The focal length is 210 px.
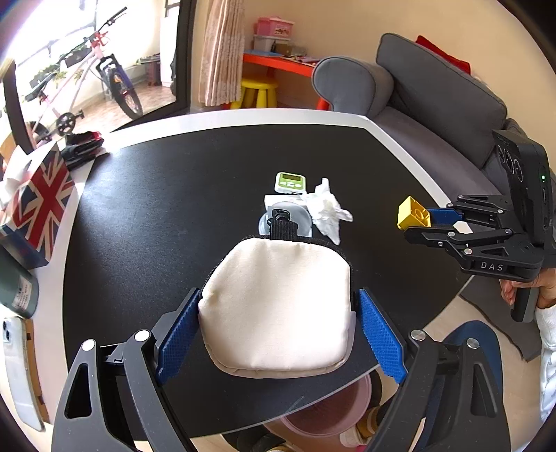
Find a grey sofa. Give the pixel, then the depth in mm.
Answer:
(434, 104), 712 mm

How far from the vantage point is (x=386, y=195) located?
1.094 ft

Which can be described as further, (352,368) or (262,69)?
(262,69)

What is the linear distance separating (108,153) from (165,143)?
128 millimetres

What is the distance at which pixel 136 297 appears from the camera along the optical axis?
0.566 feet

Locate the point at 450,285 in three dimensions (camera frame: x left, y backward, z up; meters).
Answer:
(-0.261, -0.246, -0.076)

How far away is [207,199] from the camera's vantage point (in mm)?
260

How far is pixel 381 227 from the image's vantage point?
0.285m

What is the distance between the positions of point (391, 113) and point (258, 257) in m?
0.992

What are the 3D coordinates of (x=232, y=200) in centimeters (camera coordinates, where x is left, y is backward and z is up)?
(6.1, -26.6, 4.6)

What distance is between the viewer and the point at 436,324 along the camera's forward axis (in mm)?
681

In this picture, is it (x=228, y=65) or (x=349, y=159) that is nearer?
(x=349, y=159)

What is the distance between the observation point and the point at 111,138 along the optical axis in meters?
0.317

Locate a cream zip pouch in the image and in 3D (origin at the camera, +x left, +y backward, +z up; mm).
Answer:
(275,313), at (3, -100, -38)

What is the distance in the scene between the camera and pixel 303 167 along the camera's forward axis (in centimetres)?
33.1

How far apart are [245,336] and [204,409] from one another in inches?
4.57

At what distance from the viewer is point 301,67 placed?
0.847 metres

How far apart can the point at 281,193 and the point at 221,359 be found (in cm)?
22.9

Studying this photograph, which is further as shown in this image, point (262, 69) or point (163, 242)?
point (262, 69)

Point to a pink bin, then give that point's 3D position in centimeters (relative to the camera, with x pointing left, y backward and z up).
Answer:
(323, 414), at (-11.4, -41.2, -47.1)
